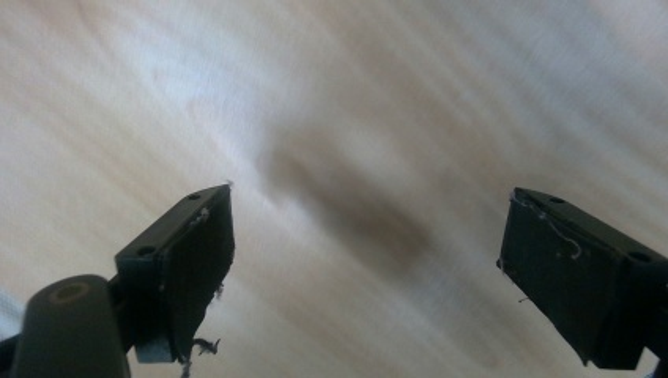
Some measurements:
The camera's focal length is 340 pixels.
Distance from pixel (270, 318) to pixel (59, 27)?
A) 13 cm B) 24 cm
A
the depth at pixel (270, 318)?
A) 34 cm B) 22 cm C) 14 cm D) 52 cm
C
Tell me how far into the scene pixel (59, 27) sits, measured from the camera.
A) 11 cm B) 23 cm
A
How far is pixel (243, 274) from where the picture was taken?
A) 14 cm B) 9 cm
A
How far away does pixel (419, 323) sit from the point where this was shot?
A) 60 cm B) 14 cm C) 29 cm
B
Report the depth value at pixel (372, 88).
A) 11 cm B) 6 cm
A
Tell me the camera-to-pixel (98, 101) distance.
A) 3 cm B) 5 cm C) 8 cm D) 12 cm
D
